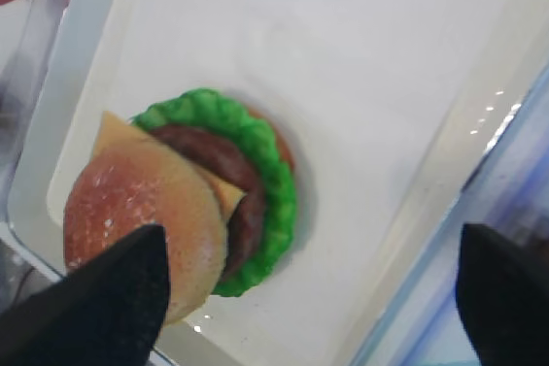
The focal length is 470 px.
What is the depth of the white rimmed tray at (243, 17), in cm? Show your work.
Real size ≈ 23.5 cm
Edge pixels: (115, 2), (442, 211)
Size in pixels = √((442 − 115)² + (211 − 2)²) = 388 px
Depth = focal length × real size ÷ size in pixels = 470 × 23.5 ÷ 388 = 28.5 cm
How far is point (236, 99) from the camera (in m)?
0.283
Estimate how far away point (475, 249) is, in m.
0.109
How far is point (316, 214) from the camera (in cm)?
27.6
